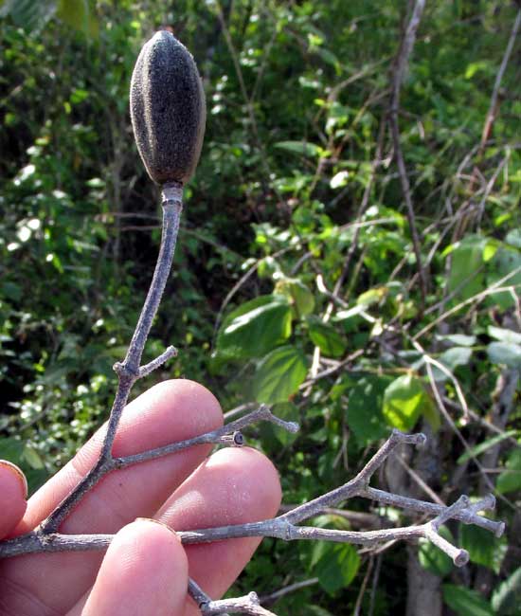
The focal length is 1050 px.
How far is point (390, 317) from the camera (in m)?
0.709
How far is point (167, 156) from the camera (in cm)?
35.9
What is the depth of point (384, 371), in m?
0.617
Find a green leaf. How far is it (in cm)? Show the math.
Pixel: (255, 328)
Edges: (216, 353), (289, 304)
Apparent size = √((289 - 216)² + (353 - 304)²) = 88 px
Real size ≈ 5.0 cm
Depth = focal length · real size / apparent size = 1050 · 5.0 / 88 = 59.7 cm
